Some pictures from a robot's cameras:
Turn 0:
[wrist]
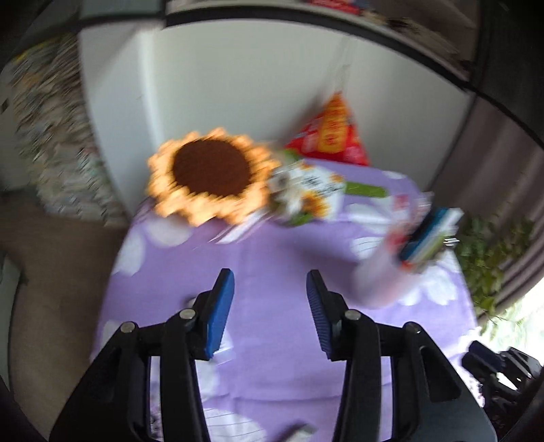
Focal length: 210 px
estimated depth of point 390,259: 17.6 centimetres
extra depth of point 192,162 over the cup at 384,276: 8.3 centimetres
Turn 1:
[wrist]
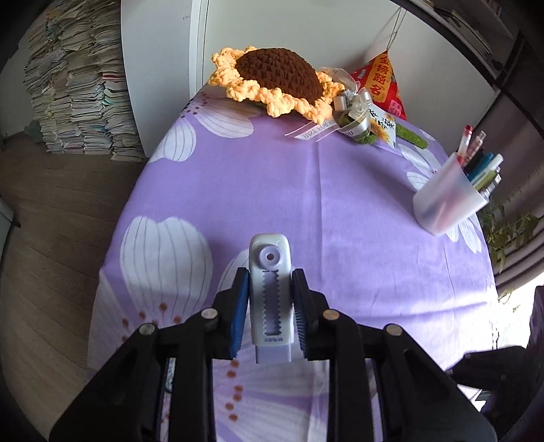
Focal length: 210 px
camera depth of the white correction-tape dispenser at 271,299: 10.8 centimetres
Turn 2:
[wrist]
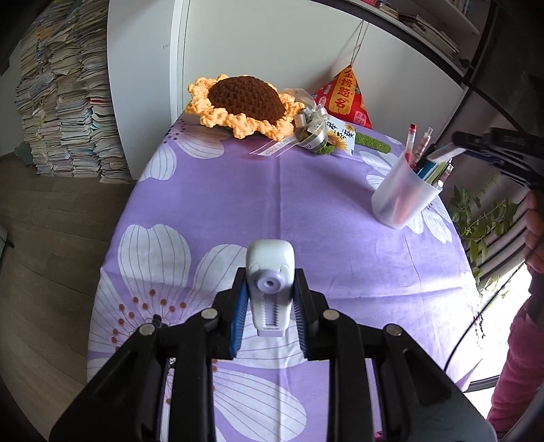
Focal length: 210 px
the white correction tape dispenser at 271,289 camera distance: 9.8 centimetres
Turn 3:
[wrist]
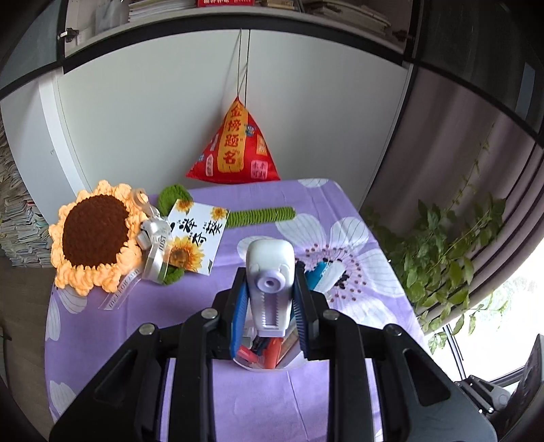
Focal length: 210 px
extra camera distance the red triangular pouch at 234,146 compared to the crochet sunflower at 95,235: 20.7 centimetres
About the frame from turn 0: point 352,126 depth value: 45.7 centimetres
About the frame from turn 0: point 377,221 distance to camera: 33.2 centimetres
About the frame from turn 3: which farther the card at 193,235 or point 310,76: point 310,76
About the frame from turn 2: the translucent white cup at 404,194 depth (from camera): 22.6 centimetres
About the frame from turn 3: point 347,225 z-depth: 35.0 centimetres
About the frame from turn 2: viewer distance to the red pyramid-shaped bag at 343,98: 47.1 centimetres
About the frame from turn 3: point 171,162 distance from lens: 51.8 centimetres
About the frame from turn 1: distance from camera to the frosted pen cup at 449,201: 17.7 centimetres
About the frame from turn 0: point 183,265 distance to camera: 24.7 centimetres
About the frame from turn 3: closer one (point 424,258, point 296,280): point 296,280
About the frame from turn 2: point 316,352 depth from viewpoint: 6.4 centimetres
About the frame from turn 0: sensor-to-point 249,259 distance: 26.4 centimetres
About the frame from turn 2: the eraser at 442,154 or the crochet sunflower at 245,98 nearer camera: the eraser
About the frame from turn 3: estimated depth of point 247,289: 10.6 centimetres
